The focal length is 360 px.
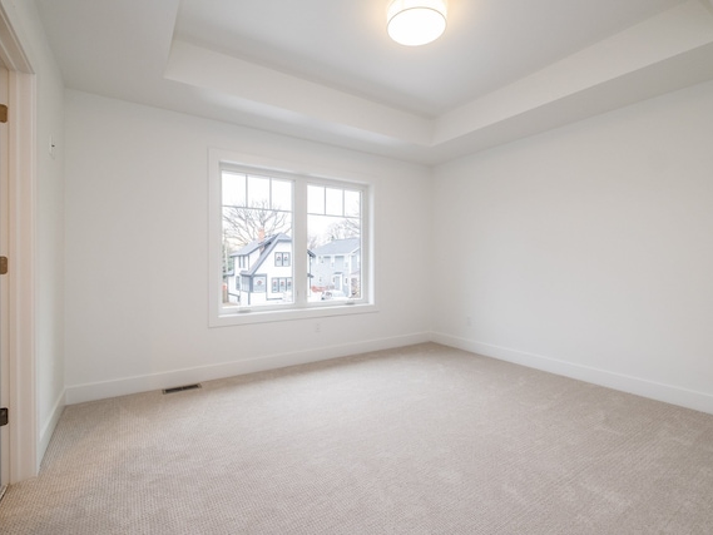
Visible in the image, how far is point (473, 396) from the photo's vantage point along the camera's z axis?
10.1ft

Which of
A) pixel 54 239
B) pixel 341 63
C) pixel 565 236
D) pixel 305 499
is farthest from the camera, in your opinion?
pixel 565 236

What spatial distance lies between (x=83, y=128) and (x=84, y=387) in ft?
6.85

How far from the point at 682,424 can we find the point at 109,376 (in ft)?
14.5

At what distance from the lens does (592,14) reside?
241 cm

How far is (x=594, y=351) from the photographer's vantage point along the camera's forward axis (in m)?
3.41

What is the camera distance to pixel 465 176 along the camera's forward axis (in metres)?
4.68

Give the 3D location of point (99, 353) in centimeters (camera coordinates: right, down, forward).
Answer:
(-211, 71, 306)

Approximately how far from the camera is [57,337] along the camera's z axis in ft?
8.73

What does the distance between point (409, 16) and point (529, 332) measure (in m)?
3.27

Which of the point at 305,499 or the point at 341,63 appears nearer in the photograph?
the point at 305,499

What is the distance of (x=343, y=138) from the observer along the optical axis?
400cm

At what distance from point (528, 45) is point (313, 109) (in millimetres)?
1857

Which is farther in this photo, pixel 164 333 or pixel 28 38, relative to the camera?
pixel 164 333

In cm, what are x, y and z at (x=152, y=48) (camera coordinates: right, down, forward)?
(-134, -145, 244)

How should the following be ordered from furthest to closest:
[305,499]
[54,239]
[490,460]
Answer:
[54,239], [490,460], [305,499]

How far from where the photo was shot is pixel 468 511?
167 cm

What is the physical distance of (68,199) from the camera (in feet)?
9.64

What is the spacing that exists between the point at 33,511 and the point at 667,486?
308cm

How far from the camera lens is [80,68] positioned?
2.66m

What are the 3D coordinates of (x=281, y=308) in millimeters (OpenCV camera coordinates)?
(-837, 464, 4110)

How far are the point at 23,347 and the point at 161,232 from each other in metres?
1.54

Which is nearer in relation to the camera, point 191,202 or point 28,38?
point 28,38
